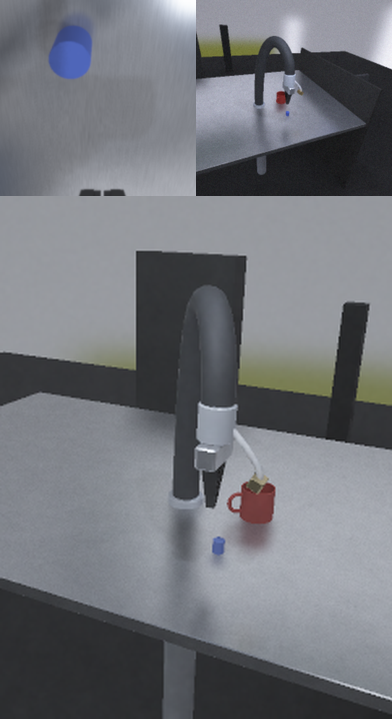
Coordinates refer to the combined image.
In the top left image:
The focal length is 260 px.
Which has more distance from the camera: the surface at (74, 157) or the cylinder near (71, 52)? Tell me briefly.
The surface at (74, 157), by depth.
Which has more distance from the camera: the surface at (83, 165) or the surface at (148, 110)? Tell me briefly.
The surface at (83, 165), by depth.
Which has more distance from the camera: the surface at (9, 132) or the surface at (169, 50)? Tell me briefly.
The surface at (9, 132), by depth.
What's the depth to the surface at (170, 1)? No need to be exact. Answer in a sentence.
It's roughly 0.17 m from the lens.
